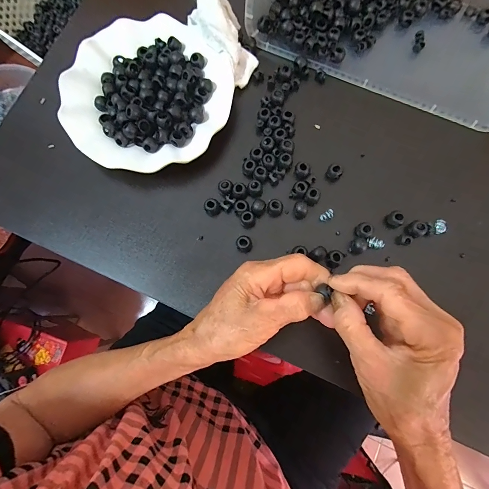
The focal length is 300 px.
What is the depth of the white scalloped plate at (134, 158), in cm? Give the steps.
Edges: (59, 93), (234, 93)
Physical span ≈ 19.0 cm
Span in the image = 234 − 59 = 175 px
Depth = focal length × physical span / span in the image = 300 × 19.0 / 175 = 32.6 cm
